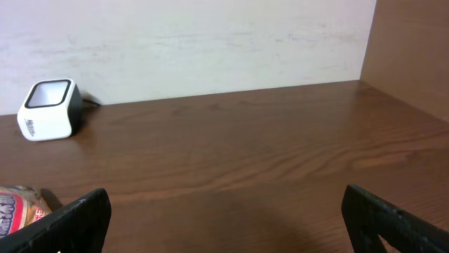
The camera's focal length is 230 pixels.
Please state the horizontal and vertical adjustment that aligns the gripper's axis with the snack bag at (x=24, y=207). left: 21.8 cm, down: 11.3 cm
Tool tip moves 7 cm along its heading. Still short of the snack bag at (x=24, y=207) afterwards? yes
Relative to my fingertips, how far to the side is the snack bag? left: 21.8 cm
